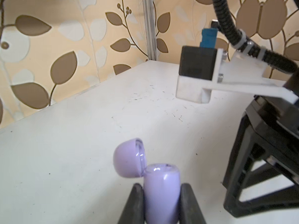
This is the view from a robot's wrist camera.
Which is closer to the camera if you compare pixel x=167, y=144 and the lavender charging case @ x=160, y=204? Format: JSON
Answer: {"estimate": "lavender charging case @ x=160, y=204"}
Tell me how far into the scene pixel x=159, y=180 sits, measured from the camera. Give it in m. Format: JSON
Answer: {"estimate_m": 0.085}
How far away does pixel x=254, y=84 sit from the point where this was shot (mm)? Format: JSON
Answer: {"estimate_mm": 120}
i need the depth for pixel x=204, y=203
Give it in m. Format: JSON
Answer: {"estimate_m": 0.241}
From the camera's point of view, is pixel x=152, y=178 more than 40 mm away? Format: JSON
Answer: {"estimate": true}
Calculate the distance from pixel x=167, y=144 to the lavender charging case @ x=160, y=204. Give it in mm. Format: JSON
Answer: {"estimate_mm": 261}
